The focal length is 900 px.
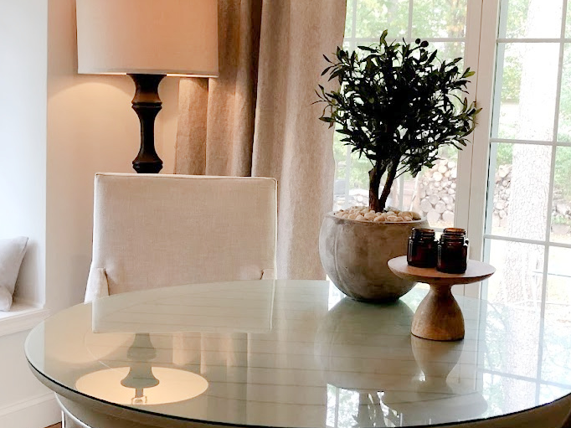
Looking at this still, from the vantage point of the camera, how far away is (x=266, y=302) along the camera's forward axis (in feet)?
7.09

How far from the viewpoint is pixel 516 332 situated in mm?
1904

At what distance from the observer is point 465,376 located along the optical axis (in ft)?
5.06

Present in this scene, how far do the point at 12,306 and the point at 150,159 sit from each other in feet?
2.51

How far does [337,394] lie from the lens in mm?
1444

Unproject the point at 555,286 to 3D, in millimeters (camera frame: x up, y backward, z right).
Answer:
(-249, -3040, 933)

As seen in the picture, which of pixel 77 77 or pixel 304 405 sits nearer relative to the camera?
pixel 304 405

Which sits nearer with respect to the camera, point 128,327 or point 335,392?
point 335,392

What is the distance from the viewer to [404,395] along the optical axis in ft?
4.72

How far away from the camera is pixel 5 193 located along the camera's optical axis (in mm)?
3617

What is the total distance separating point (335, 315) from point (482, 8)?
1565 millimetres

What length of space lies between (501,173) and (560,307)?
0.51 m

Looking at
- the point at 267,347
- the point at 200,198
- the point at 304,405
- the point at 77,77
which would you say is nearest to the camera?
the point at 304,405

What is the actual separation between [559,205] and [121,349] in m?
1.81

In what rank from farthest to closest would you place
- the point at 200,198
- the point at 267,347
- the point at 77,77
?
the point at 77,77, the point at 200,198, the point at 267,347

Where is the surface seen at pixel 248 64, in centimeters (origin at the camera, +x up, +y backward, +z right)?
(58, -354, -14)

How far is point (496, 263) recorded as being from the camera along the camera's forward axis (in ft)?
10.4

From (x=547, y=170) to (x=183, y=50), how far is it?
1345mm

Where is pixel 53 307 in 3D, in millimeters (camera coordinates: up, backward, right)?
(-361, -3562, -885)

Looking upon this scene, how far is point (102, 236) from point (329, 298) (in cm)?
89

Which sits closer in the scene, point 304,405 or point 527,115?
point 304,405

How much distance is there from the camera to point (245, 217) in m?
2.85

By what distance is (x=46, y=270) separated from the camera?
11.5 ft
